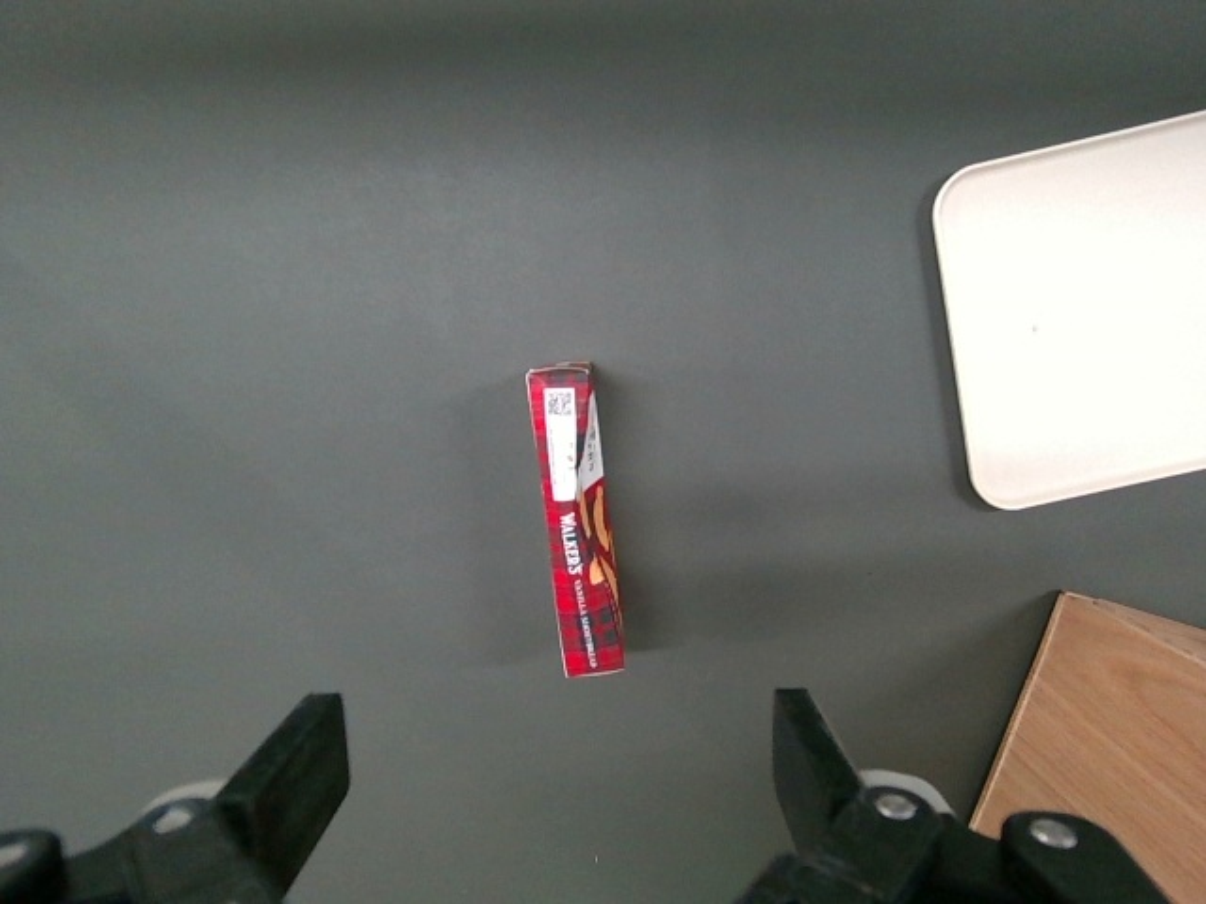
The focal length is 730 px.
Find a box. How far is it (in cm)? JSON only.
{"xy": [581, 522], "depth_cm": 48.3}
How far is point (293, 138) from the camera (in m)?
0.541
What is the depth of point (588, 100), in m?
0.536
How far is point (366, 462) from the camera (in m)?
0.581
